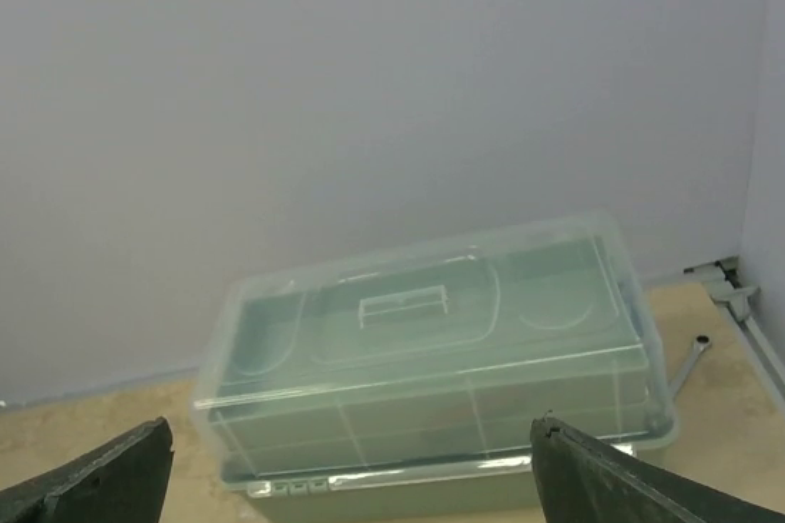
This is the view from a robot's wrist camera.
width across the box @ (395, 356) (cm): 22.5
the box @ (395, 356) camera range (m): 0.521
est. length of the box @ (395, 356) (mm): 396
